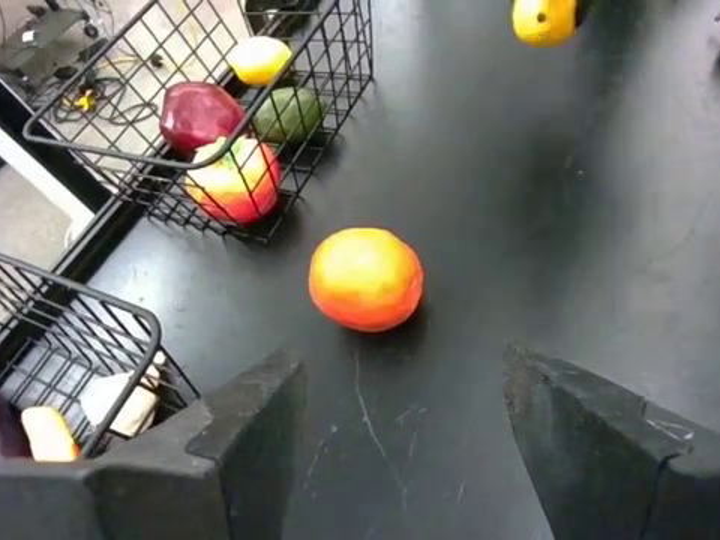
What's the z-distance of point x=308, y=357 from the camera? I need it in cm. 35.4 centimetres
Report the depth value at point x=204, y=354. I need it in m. 0.379 metres
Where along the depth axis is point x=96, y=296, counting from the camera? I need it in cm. 26.9 centimetres
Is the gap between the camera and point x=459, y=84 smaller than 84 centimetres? yes
